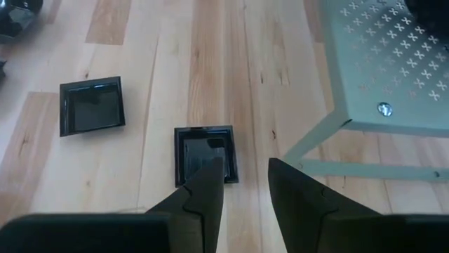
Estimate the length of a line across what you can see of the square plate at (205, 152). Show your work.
Actual size ≈ 6.3 cm
Opposite edges: (174, 157), (235, 153)
Apparent size = sqrt((235 - 174)^2 + (157 - 153)^2) = 61 px
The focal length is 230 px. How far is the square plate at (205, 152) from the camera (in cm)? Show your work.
Distance = focal length * actual size / apparent size = 230 * 6.3 / 61 = 23.8 cm
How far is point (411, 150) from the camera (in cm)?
28.3
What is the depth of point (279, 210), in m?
0.09
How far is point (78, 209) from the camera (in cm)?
21.2
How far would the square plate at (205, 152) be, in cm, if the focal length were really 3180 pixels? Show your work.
Distance = focal length * actual size / apparent size = 3180 * 6.3 / 61 = 328.4 cm
